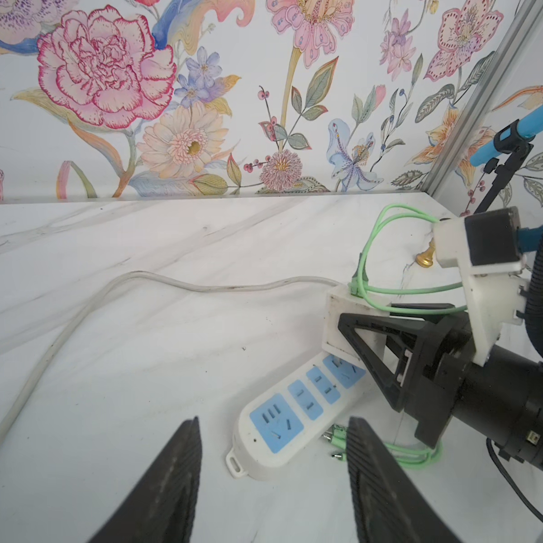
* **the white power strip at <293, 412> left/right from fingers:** 15 mm to the right.
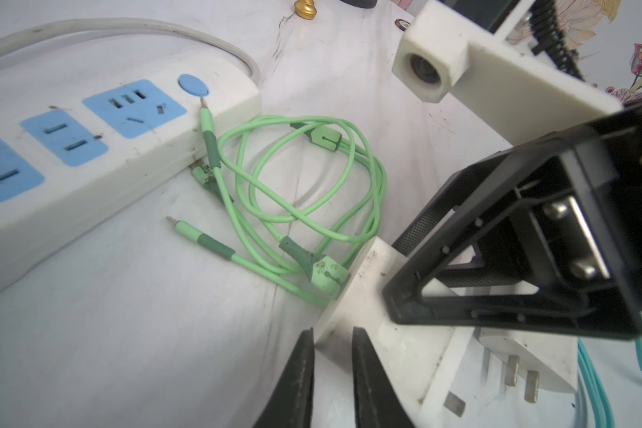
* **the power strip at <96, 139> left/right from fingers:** 111 mm to the left.
